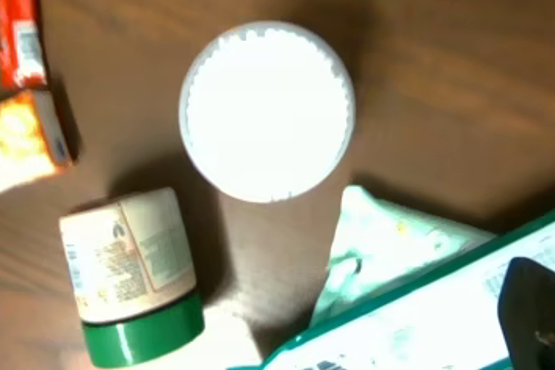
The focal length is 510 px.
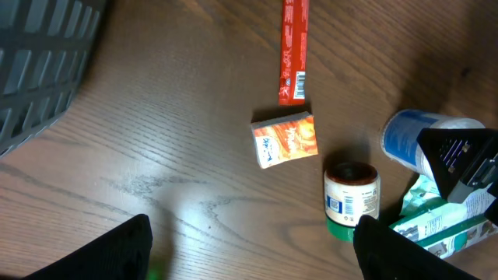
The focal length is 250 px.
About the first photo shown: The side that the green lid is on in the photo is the left.
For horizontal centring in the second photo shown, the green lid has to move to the left.
